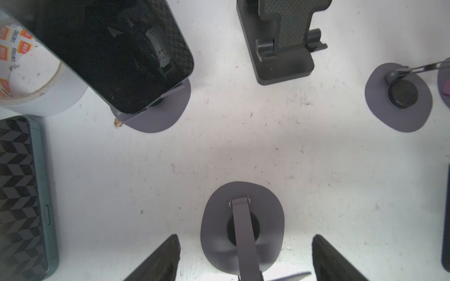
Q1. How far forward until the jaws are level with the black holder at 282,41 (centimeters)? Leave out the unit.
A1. 13.1

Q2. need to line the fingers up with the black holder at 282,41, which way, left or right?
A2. right

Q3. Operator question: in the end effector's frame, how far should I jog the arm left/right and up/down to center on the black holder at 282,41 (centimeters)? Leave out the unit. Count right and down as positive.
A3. (4.4, -11.2)

